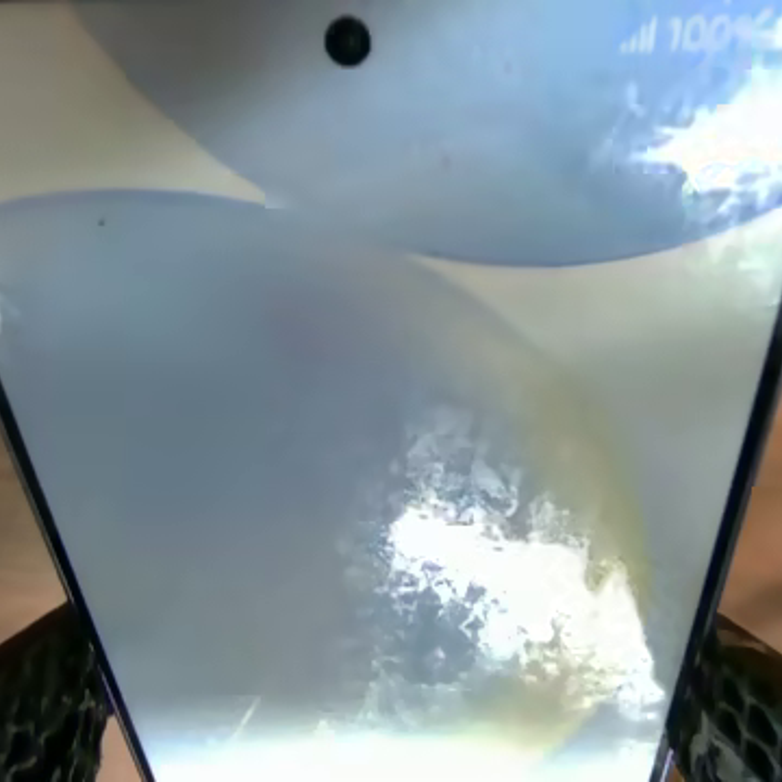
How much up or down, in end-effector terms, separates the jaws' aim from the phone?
6 cm up.
